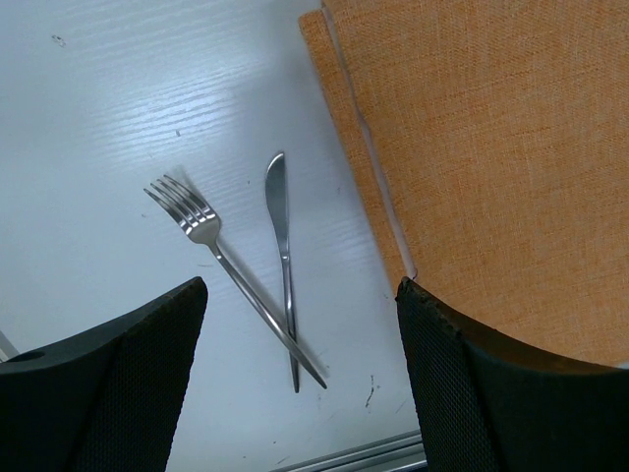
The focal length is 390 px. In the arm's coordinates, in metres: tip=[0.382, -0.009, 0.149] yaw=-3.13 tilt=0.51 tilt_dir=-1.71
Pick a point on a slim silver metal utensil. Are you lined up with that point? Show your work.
Slim silver metal utensil: at (189, 208)
Where the gripper would land: (291, 192)
Offset right in the picture: about -0.072 m
Offset up in the picture: about -0.010 m
Picture right, in the arm's axes = (cos(yaw), sin(yaw)) = (cos(-3.13), sin(-3.13)) = (-1.000, -0.012)
Picture up, in the arm's axes = (-sin(yaw), cos(yaw)) = (0.012, -1.000)
Move = offset right * picture right + offset up * picture up = -0.072 * (-1.000, -0.012) + (-0.010) * (0.012, -1.000) = (0.072, 0.011) m
New position = tip + move = (0.382, -0.009) + (0.072, 0.011) = (0.454, 0.002) m
Length of the move = sqrt(0.072^2 + 0.011^2) = 0.073 m
Lined up (within 0.02 m)? 0.073 >= 0.02, so no
